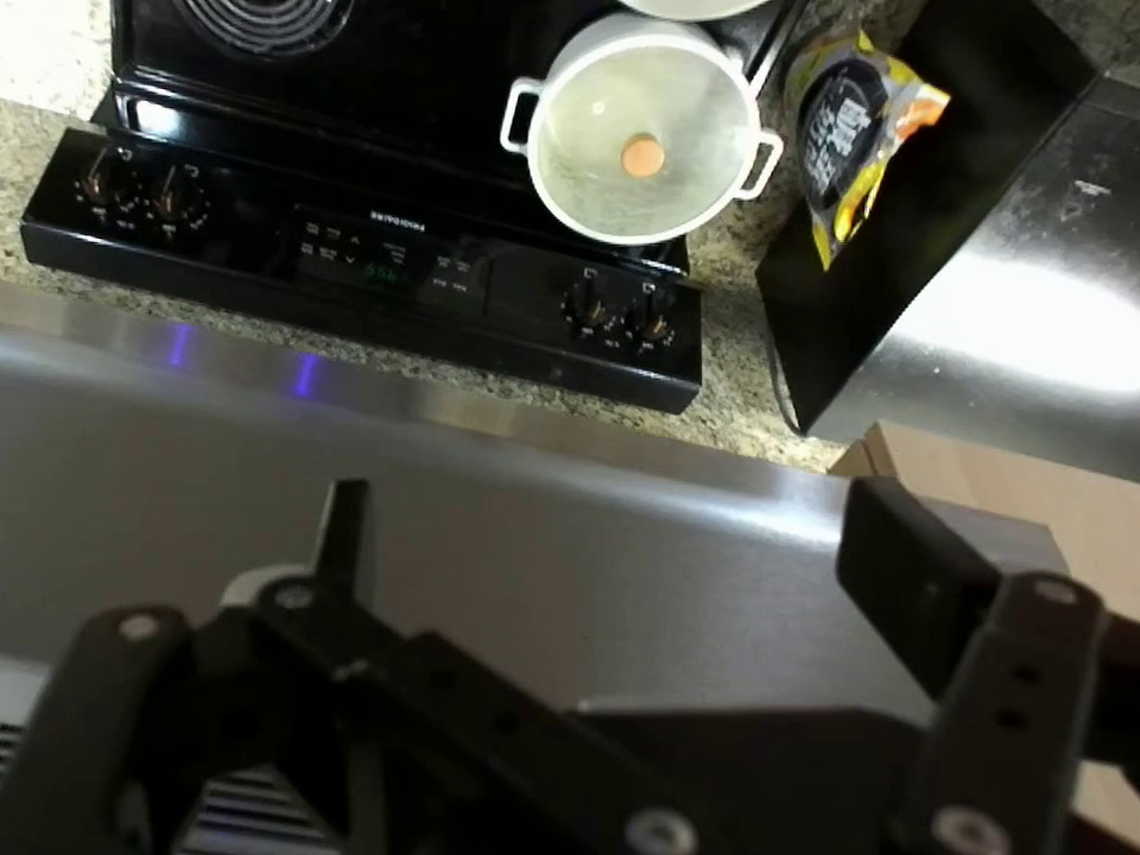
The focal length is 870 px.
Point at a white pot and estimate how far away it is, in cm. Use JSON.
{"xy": [612, 177], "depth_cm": 94.1}
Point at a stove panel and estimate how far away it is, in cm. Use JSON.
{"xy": [398, 285], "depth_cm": 93.7}
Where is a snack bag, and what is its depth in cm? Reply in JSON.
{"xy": [843, 131], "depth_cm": 86.4}
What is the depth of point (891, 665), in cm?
40.2
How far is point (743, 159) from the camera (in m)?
0.895
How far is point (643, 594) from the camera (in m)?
0.384
